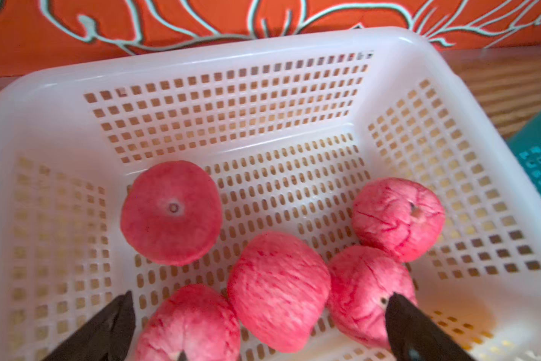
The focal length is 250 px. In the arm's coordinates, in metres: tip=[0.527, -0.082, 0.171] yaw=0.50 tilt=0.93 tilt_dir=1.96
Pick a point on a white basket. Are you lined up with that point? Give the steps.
White basket: pixel (305, 116)
Going straight down, the gripper lands at: (243, 302)
Error right in the picture ≈ 0.066 m
Error up in the picture ≈ 0.167 m
Picture right, in the arm's axes = (cos(yaw), sin(yaw)) = (cos(0.50), sin(0.50)) = (0.878, 0.479)
Picture up, in the arm's axes = (-sin(yaw), cos(yaw)) = (-0.479, 0.878)
Move = error right × picture right + error up × picture up = 0.066 × (0.878, 0.479) + 0.167 × (-0.479, 0.878) = (-0.022, 0.178) m
Target = tip + move = (0.527, -0.082) + (-0.022, 0.178) = (0.505, 0.096) m
Length of the move = √((-0.022)² + 0.178²) = 0.179 m
Lined up (within 0.02 m)? 0.179 ≥ 0.02, so no
